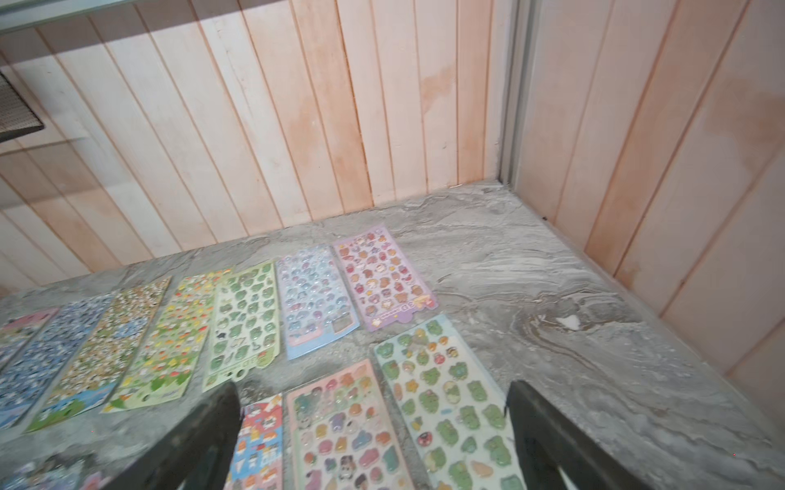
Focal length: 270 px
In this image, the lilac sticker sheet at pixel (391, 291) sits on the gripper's right.
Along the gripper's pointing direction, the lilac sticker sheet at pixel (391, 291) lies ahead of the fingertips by 254 mm.
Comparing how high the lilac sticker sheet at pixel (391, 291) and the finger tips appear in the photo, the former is higher.
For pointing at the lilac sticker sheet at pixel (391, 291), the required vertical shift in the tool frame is down.
